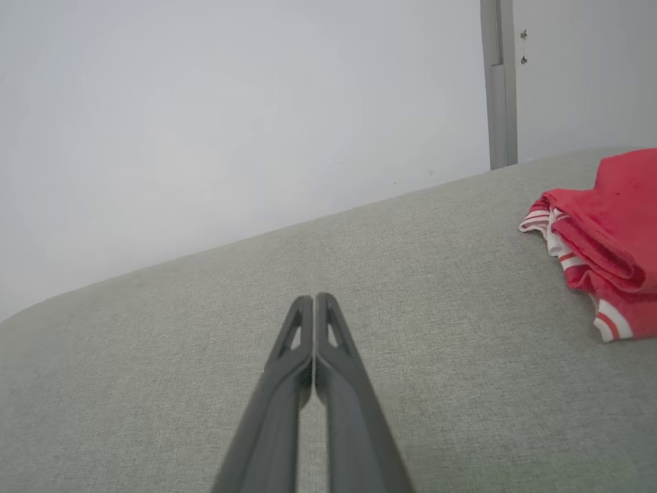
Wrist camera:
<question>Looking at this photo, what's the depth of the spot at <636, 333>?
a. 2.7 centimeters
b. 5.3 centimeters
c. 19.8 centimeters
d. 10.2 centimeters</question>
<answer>c</answer>
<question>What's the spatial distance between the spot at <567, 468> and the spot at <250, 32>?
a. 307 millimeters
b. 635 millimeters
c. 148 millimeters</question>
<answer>b</answer>
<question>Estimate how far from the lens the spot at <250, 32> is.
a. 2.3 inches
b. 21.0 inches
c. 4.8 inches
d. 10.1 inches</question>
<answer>b</answer>
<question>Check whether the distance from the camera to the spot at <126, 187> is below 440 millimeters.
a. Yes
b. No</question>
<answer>b</answer>
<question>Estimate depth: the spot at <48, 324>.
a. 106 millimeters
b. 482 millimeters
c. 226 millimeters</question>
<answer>b</answer>
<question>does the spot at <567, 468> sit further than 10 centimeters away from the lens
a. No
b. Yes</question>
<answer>b</answer>
